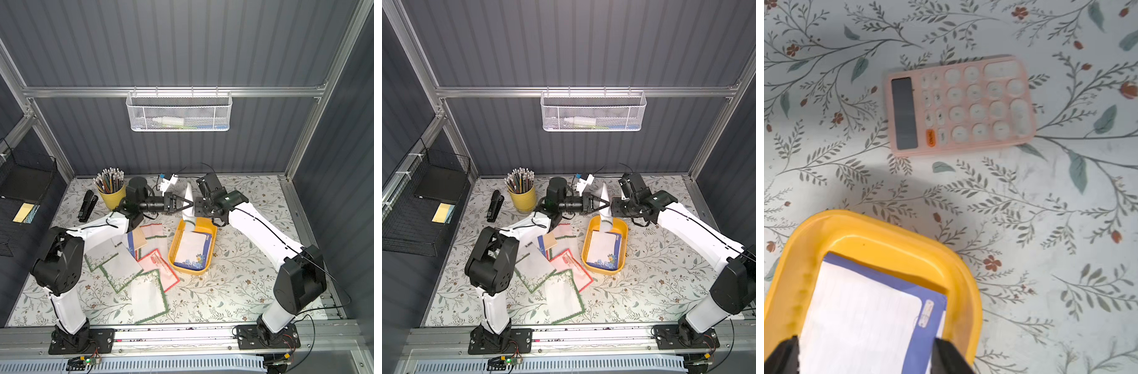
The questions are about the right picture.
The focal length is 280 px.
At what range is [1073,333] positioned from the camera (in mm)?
286

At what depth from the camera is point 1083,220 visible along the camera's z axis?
306mm

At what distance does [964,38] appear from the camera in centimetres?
33.2

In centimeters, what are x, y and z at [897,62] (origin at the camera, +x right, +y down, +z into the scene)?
(-6.2, -13.1, 32.0)

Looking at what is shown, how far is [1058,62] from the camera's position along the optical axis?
1.099 feet

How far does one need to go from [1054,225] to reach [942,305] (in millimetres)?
125

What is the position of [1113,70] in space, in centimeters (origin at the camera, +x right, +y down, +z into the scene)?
(14.8, -10.6, 33.7)

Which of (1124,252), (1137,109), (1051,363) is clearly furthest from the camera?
(1137,109)

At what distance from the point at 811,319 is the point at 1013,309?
18.9 centimetres

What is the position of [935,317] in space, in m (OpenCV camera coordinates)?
(-0.016, 0.112, 0.264)

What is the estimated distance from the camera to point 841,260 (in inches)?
10.40

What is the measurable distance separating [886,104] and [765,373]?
28.0cm

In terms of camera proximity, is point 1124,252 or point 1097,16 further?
point 1097,16

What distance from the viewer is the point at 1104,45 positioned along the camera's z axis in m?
0.34

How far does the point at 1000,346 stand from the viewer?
0.28 metres

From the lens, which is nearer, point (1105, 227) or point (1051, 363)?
point (1051, 363)

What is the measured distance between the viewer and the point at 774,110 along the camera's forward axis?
0.29 metres

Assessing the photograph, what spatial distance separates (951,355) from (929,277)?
0.620 ft

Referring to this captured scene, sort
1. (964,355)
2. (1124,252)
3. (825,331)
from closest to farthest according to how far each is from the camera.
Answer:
(964,355)
(825,331)
(1124,252)

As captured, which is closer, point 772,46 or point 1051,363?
point 1051,363

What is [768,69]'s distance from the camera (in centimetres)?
30.4

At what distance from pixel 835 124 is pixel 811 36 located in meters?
0.11

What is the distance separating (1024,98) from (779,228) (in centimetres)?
28.3
